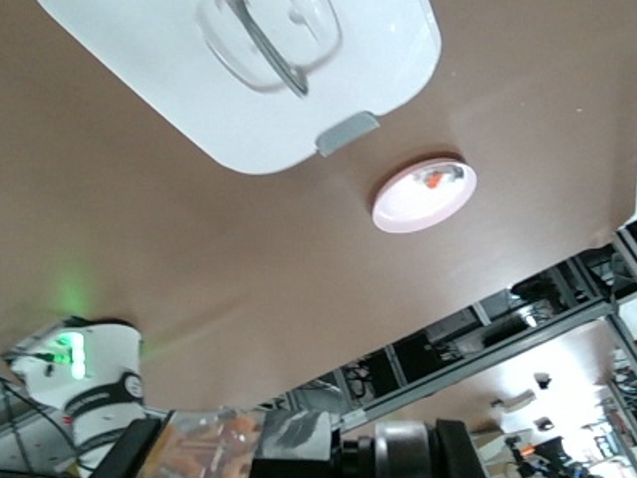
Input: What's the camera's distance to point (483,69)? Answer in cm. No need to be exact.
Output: Around 83 cm.
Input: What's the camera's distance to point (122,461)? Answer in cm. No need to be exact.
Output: Around 13 cm.
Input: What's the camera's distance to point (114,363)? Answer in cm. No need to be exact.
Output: Around 104 cm.
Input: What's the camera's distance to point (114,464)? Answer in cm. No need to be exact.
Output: Around 13 cm.
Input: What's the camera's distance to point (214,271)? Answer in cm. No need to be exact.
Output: Around 105 cm.
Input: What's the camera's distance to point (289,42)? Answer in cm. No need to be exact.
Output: Around 50 cm.
